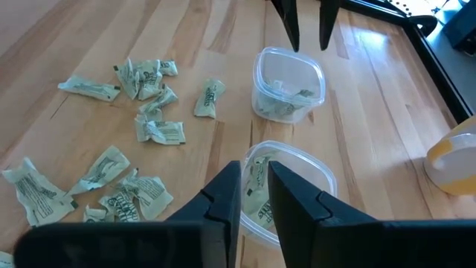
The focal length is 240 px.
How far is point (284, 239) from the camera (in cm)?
8.3
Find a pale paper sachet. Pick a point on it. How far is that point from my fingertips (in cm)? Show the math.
Where the fingertips would meet: at (260, 174), depth ≈ 10.9 cm
Pale paper sachet: at (79, 85), depth ≈ 26.8 cm
Forward = object depth − fingertip depth = 26.8 − 10.9 = 15.9 cm
Right of the fingertips ≈ -18.5 cm
Down from the fingertips ≈ -7.1 cm
Straight-line distance = √(forward² + right² + down²) = √(15.9² + (-18.5)² + (-7.1)²) = 25.4 cm
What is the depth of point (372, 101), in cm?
38.6
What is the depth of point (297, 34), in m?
0.24
